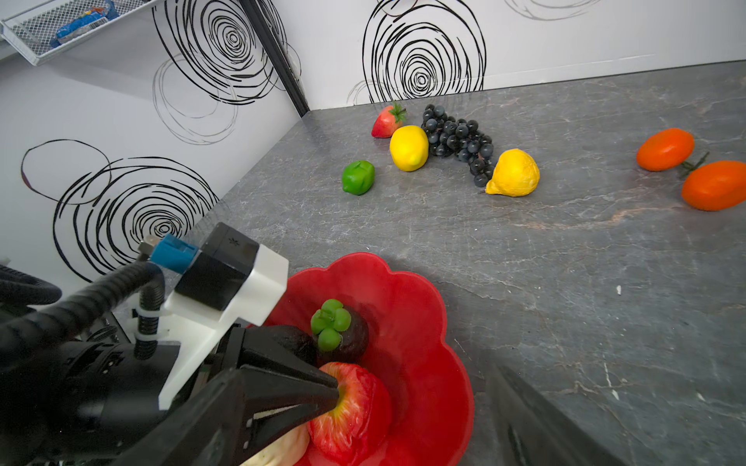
Input: Position of the yellow lemon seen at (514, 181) w.r.t. the fingertips, camera axes x right, y down, z forward, in cm.
Output: (18.4, -10.7, 22.4)
Input: Give the red apple's location relative to the fingertip point as (x, y, z) in cm; axes follow the camera with x right, y down, z forward.
Output: (-1.1, 8.8, 9.6)
